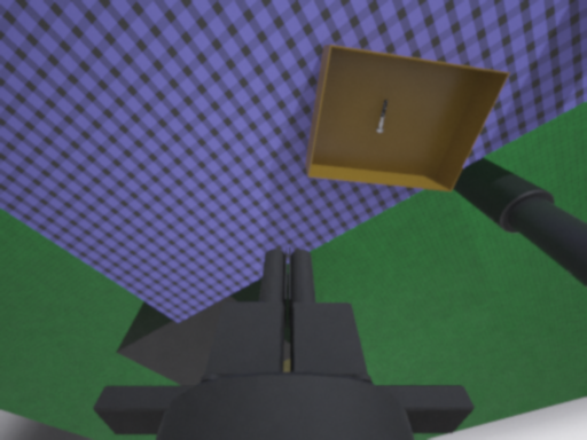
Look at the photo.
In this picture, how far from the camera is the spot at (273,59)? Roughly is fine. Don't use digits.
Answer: thirty-four centimetres
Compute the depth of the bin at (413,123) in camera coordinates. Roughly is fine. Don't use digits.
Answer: thirty-nine centimetres
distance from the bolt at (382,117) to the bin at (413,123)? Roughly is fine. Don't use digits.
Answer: five centimetres
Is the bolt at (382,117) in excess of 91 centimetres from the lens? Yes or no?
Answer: no
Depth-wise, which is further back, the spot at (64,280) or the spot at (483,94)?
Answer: the spot at (64,280)
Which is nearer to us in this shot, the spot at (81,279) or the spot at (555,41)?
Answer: the spot at (555,41)
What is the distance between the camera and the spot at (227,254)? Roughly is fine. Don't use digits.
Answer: fifty-one centimetres
